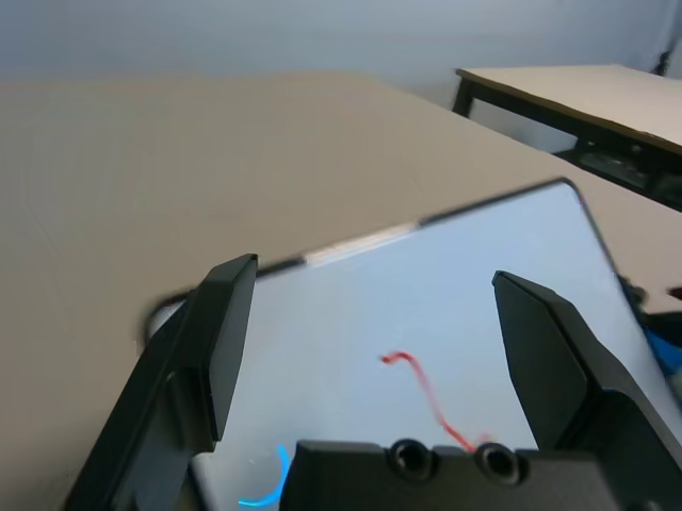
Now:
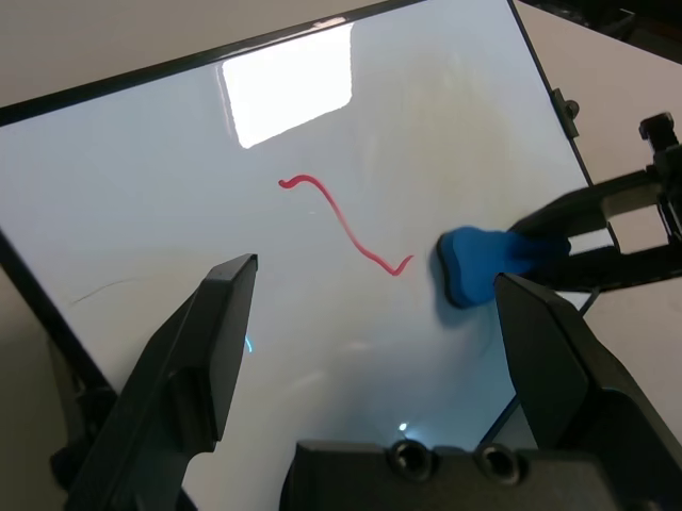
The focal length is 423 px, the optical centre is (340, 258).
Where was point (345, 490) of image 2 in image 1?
on the gripper
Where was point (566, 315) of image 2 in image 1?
on the gripper
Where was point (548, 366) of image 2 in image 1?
on the gripper
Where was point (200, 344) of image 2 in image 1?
on the gripper
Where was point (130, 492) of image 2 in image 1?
on the gripper
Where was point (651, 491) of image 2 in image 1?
on the gripper
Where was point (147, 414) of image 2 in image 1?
on the gripper
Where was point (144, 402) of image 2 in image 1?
on the gripper
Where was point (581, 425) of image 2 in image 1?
on the gripper
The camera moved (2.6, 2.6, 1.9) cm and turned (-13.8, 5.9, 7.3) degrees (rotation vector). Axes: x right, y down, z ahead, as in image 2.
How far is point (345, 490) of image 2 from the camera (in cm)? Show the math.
Match in image 1: it moves with the camera, so can't triangulate
Depth by eye ≈ 5.5 cm
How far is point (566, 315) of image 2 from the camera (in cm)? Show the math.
Match in image 1: it moves with the camera, so can't triangulate
Depth by eye ≈ 9.3 cm
